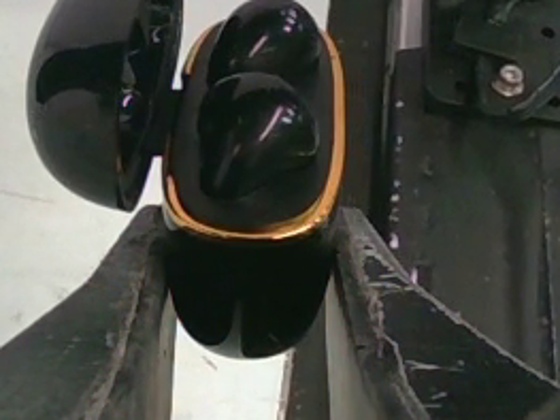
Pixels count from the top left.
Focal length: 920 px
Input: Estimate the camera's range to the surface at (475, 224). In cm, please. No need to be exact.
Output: 36
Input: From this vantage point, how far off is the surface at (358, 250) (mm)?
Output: 122
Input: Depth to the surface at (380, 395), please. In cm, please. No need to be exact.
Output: 8
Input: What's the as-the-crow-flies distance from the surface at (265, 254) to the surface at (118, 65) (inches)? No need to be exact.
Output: 1
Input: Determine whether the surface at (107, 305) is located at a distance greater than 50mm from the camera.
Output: Yes
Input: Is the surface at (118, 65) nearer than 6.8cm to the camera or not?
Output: No
